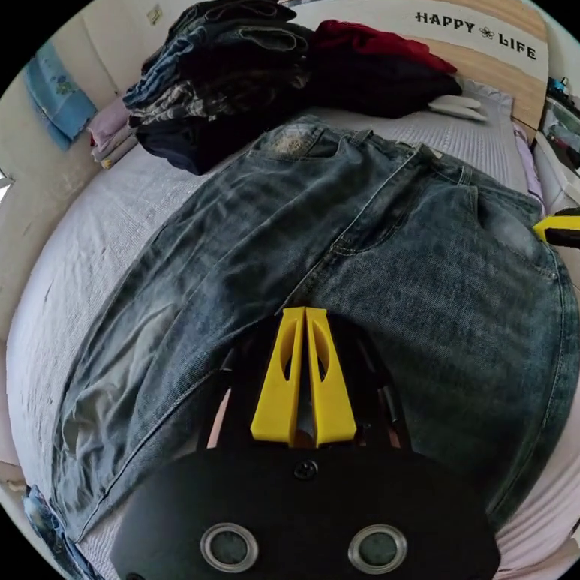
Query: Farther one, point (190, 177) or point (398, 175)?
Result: point (190, 177)
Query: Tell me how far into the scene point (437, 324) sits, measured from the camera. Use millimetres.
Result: around 133 mm
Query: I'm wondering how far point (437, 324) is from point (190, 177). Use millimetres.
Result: around 514 mm
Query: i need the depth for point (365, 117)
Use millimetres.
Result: around 365 mm
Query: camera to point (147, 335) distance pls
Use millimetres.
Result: around 198 mm
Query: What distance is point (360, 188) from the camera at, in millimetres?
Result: around 214 mm
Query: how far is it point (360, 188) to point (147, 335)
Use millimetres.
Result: around 283 mm
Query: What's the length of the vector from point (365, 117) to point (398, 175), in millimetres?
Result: around 302 mm
